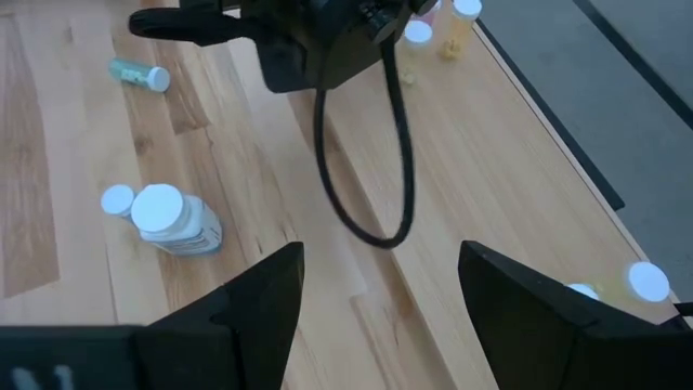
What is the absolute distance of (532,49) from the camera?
1.547m

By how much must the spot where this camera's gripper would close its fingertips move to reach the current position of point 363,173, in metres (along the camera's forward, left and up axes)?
(0.217, 0.001, 0.040)

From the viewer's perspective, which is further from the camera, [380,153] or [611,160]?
[611,160]

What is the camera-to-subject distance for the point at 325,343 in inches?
12.27

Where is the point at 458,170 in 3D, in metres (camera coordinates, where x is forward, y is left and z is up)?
(0.330, -0.099, 0.025)

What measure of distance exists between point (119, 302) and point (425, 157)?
0.312m

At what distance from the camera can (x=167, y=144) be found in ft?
1.255

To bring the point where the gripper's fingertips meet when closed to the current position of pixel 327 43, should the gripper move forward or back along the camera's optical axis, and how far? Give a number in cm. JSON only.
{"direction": "forward", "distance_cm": 3.2}

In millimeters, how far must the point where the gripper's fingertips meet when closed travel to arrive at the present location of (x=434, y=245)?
204

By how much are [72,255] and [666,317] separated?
1.740 ft

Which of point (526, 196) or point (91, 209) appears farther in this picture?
point (91, 209)

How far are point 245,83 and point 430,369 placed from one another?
36.3cm

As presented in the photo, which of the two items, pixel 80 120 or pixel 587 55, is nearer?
pixel 80 120

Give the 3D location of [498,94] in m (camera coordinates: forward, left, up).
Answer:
(0.364, -0.151, 0.106)

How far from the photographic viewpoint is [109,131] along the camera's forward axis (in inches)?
15.19

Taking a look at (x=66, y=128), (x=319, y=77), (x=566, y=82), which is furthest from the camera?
(x=566, y=82)

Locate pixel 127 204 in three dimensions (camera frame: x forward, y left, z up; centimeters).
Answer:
(29.0, 18.7, -0.6)

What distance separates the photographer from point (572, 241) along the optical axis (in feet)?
1.006

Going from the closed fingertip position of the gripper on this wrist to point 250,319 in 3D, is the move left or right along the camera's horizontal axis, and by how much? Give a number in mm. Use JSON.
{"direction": "left", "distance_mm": 30}

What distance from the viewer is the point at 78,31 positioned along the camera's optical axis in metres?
0.439

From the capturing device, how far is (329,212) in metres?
0.359

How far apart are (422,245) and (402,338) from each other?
0.288 ft

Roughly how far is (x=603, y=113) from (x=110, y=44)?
1657 millimetres

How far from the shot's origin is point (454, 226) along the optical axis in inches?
12.18

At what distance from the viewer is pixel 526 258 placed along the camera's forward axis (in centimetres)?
30.0

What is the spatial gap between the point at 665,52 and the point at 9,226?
2215 mm

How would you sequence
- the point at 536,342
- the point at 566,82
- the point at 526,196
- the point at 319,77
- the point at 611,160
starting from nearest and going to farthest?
1. the point at 536,342
2. the point at 319,77
3. the point at 526,196
4. the point at 611,160
5. the point at 566,82
